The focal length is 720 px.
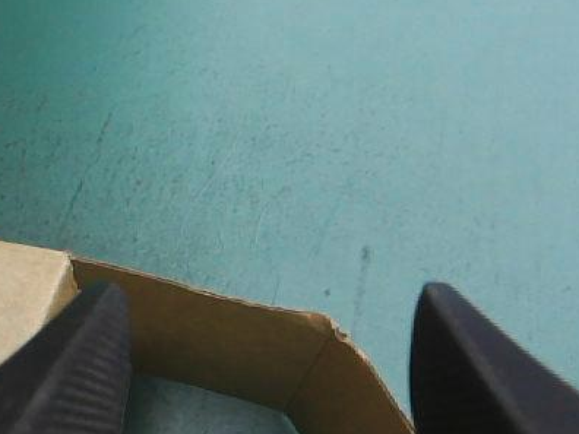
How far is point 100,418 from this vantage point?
10.5 cm

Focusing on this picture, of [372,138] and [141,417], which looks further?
[372,138]

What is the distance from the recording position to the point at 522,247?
0.50m

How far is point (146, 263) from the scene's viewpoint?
45.9 centimetres

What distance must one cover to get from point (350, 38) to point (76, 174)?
0.23m

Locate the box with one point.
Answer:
(218, 332)

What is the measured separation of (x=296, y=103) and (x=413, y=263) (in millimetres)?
139

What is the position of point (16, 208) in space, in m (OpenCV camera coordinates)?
(-0.175, -0.006, 0.460)

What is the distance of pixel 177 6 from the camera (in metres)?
0.54

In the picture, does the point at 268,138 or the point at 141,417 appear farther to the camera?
the point at 268,138

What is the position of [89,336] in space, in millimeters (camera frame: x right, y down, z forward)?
(-27, 16, 99)

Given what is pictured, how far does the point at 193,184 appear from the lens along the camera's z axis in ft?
1.58

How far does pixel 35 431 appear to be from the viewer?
79 mm

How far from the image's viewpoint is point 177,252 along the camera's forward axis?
1.522ft

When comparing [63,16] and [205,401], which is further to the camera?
[63,16]

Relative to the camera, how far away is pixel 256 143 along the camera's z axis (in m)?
0.50

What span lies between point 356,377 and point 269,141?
22.4 centimetres
